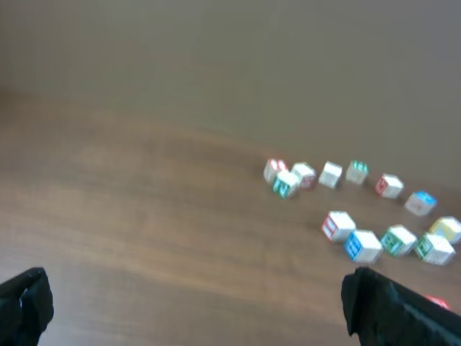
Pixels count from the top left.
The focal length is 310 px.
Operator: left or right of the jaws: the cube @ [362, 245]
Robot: right
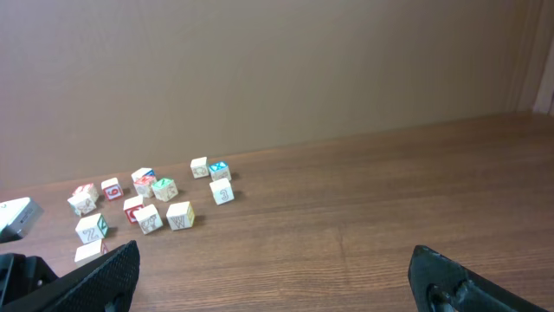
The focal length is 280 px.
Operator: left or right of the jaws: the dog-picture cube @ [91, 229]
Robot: left
